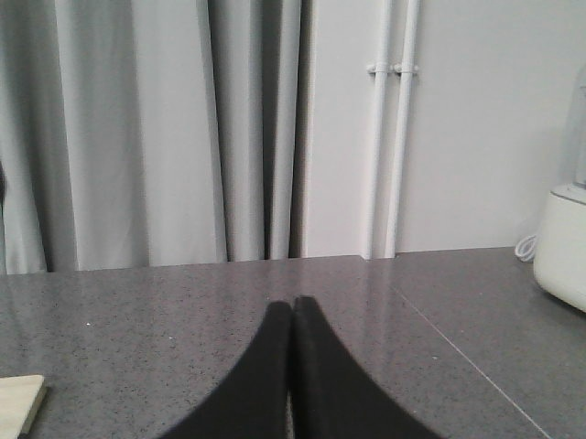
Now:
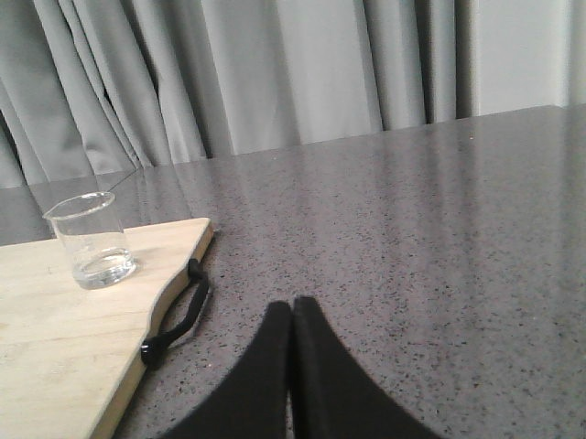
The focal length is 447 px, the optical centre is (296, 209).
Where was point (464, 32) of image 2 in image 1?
[299, 190]
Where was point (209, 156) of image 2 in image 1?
[49, 269]
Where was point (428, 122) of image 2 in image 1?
[265, 257]
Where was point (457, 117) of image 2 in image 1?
[289, 256]
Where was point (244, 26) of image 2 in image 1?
[106, 156]
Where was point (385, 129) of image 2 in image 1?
[228, 259]
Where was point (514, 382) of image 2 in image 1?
out of view
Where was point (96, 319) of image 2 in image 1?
out of view
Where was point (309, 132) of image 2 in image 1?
[158, 253]
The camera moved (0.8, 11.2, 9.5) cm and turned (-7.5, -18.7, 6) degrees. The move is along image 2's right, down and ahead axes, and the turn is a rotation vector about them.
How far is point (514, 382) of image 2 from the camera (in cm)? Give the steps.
In image 1: out of view, so can't triangulate
Depth ≈ 21.2 cm
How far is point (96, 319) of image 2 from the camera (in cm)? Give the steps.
In image 1: out of view, so can't triangulate
Depth ≈ 29.4 cm
